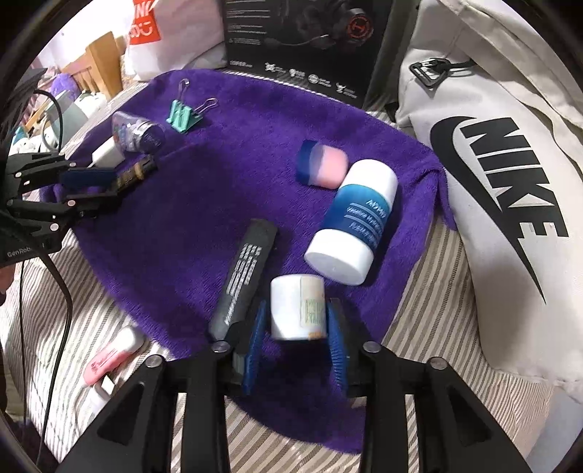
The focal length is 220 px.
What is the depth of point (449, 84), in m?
0.110
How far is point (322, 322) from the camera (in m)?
0.102
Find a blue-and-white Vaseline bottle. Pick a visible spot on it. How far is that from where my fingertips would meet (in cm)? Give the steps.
Where the fingertips would meet: at (298, 308), depth ≈ 12.9 cm
Blue-and-white Vaseline bottle: at (341, 251), depth ≈ 10.7 cm
Ahead = object depth - fingertip depth = 10.7 - 12.9 = -2.2 cm
Right of the fingertips ≈ 2.1 cm
Down from the fingertips ≈ -3.4 cm
Distance = √(ahead² + right² + down²) = √((-2.2)² + 2.1² + (-3.4)²) = 4.6 cm
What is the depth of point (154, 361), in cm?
6.1
